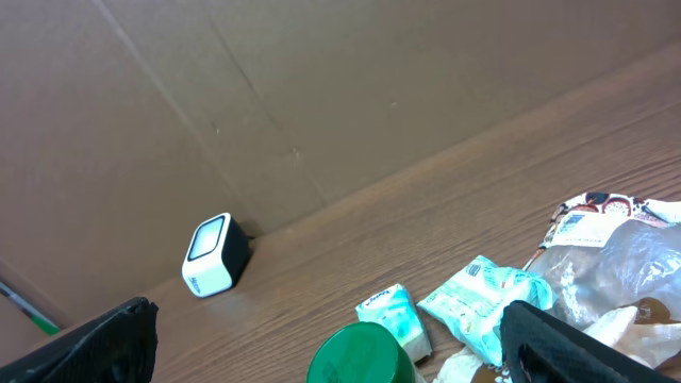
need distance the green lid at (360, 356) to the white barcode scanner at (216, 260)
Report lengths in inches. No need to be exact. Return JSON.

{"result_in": 16}

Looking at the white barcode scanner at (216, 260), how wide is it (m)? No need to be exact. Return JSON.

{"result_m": 0.12}

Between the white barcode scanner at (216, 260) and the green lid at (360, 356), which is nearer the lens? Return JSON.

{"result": "green lid"}

